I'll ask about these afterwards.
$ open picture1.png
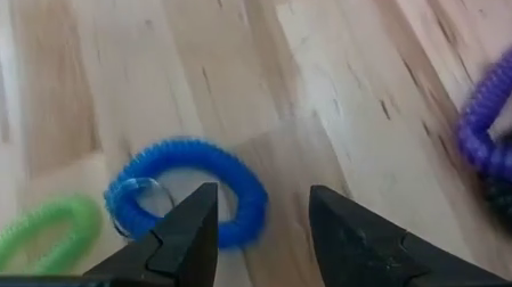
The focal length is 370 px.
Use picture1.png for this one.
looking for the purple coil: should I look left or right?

Right.

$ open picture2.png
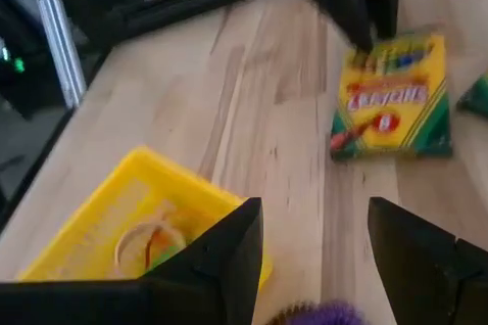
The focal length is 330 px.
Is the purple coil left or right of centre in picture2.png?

Right.

